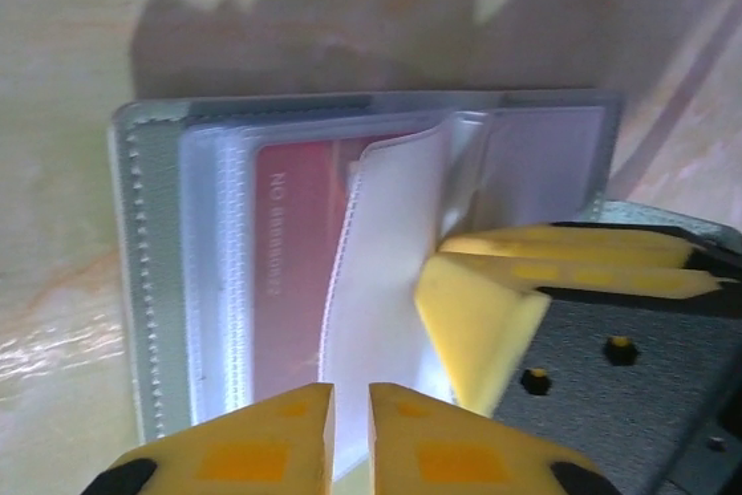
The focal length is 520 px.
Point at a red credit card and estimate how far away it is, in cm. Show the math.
Position in the image: (301, 187)
Edges: (253, 373), (326, 141)
Size in the image = √((326 − 253)² + (373 − 141)²) = 243 px
Actual size ≈ 5.7 cm
Distance from the camera = focal length × actual size / size in the image = 520 × 5.7 / 243 = 12.2 cm
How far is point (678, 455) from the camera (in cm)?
9.9
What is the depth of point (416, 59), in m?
0.13
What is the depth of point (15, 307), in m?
0.10
